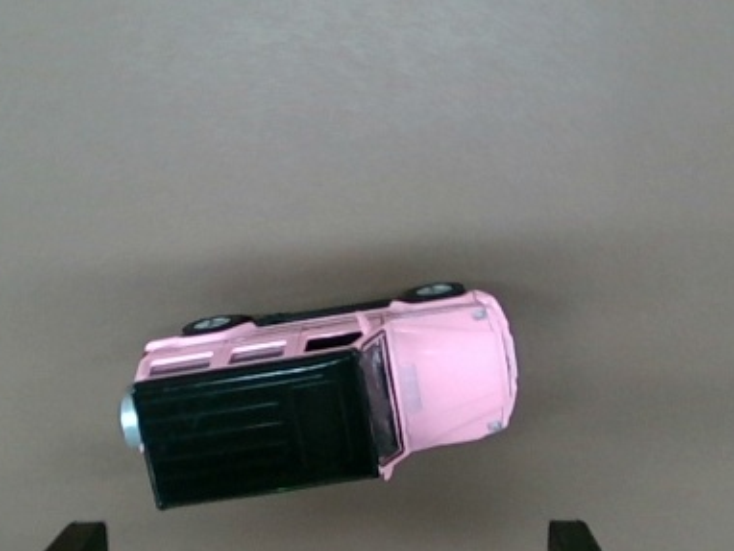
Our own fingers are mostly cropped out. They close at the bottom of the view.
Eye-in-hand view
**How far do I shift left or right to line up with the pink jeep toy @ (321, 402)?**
Left: 0.7 centimeters

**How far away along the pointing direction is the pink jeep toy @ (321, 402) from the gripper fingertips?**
6.4 centimeters

